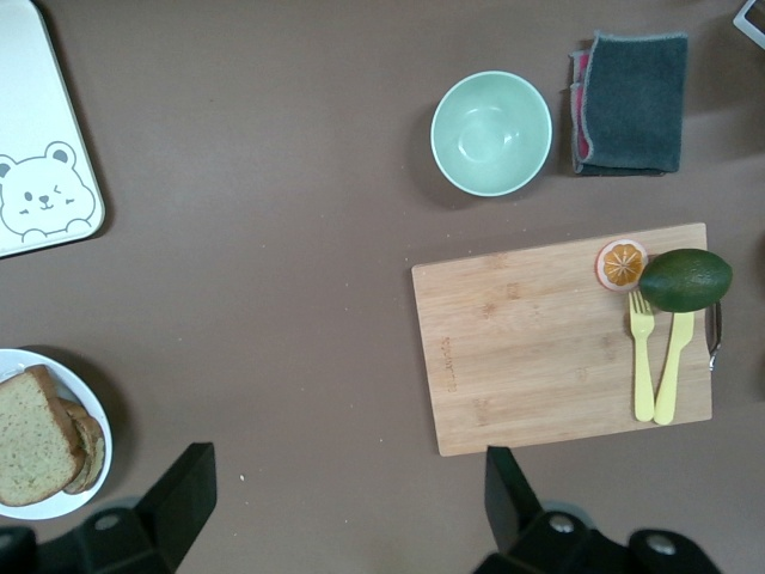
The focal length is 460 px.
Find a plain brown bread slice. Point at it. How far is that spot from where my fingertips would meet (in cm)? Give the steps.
Where the fingertips would meet: at (355, 457), depth ≈ 16.4 cm
Plain brown bread slice: at (41, 453), depth ≈ 52.5 cm
Forward = object depth - fingertip depth = 52.5 - 16.4 = 36.1 cm
Right of the fingertips ≈ -38.3 cm
Down from the fingertips ≈ 12.9 cm
Distance = √(forward² + right² + down²) = √(36.1² + (-38.3)² + 12.9²) = 54.2 cm
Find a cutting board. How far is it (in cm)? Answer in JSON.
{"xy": [527, 341], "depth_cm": 53.7}
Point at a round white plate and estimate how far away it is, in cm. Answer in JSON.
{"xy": [14, 359], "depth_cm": 54.5}
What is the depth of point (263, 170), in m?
0.525
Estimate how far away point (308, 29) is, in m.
0.496
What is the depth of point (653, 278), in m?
0.479
